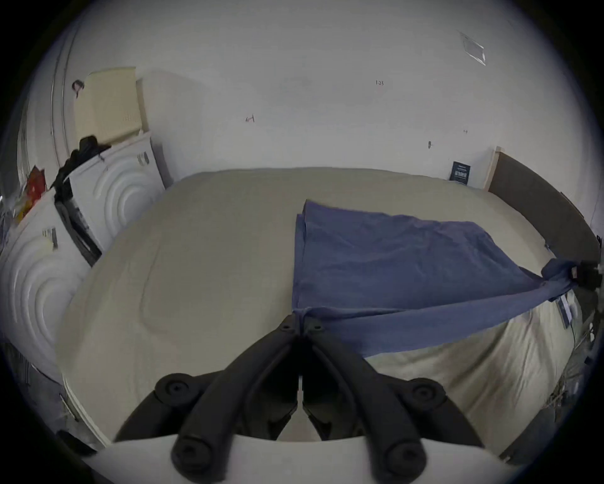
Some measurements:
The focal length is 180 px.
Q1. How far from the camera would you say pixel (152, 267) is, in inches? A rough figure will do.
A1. about 13 in

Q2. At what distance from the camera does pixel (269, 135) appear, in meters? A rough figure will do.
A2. about 0.80 m

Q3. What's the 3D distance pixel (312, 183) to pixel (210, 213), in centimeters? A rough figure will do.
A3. about 39 cm

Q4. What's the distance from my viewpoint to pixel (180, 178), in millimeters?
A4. about 948 mm

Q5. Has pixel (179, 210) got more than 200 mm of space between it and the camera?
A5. yes

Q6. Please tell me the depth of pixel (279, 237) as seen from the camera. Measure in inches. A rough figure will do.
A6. about 16 in

